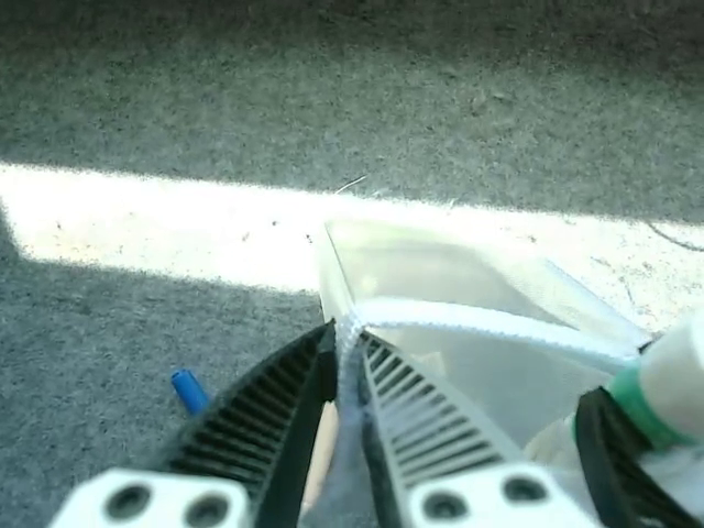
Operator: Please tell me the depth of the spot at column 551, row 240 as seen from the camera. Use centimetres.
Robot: 31.3
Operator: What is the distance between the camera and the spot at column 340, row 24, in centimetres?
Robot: 34.4
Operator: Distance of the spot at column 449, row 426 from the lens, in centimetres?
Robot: 9.4
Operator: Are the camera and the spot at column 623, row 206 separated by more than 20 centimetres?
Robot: yes
